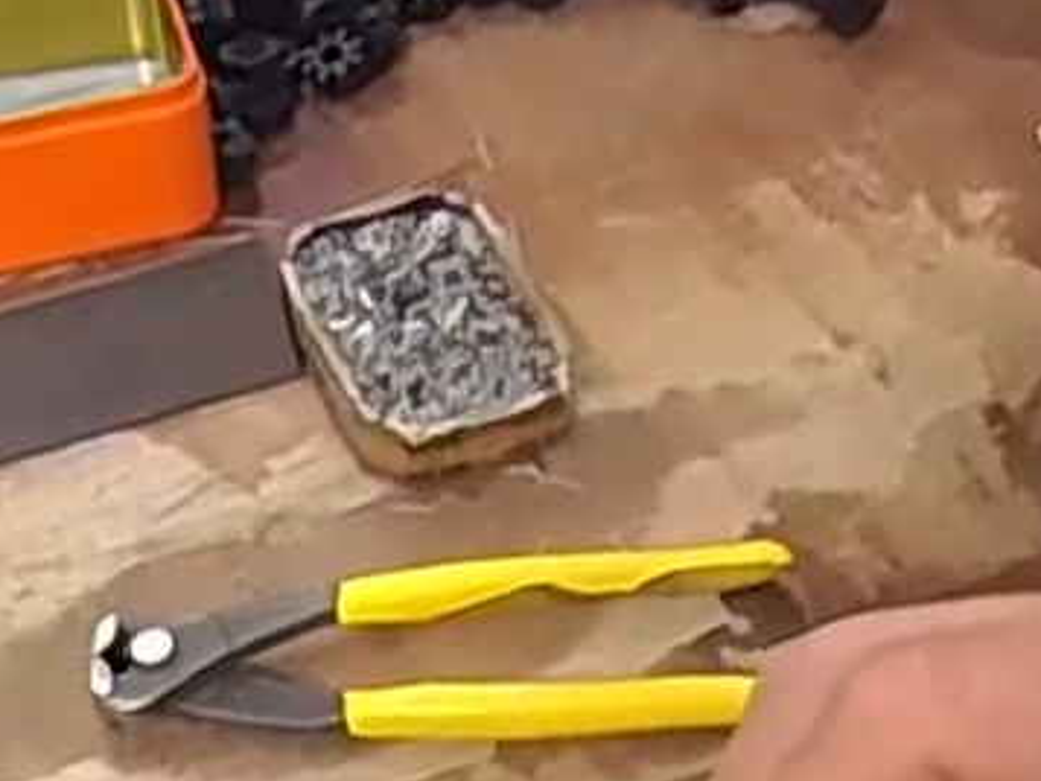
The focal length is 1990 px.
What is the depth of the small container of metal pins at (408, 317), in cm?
53.2
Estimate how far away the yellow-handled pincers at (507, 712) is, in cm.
46.9
